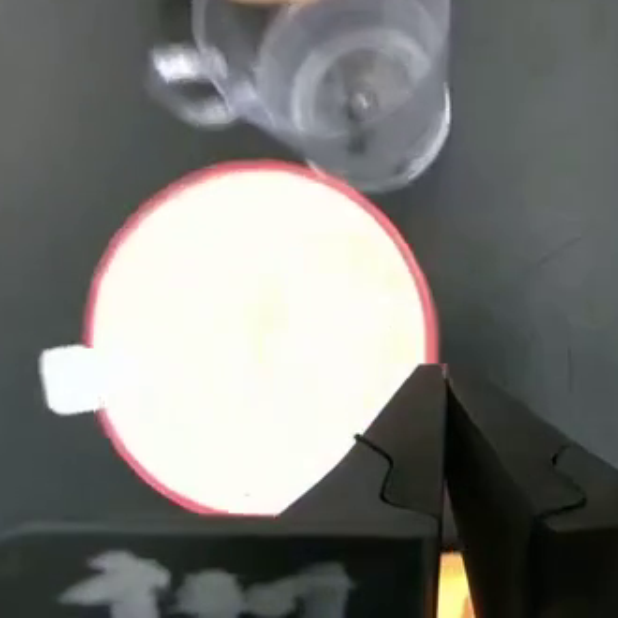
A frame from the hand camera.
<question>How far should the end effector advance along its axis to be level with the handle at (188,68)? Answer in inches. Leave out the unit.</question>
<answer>3.7</answer>
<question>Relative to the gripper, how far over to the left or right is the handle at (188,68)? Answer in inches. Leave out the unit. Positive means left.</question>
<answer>2.7</answer>
